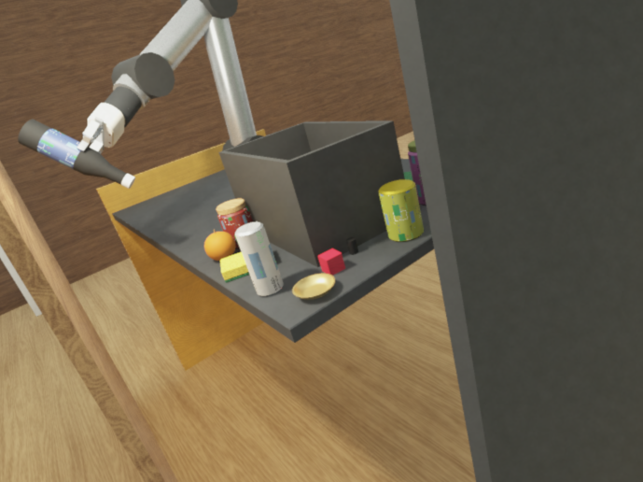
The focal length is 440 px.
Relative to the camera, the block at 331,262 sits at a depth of 82.8 cm.
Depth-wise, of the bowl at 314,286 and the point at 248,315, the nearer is the bowl at 314,286.
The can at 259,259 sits 79.4 cm from the camera.
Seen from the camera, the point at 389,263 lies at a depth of 81.8 cm.
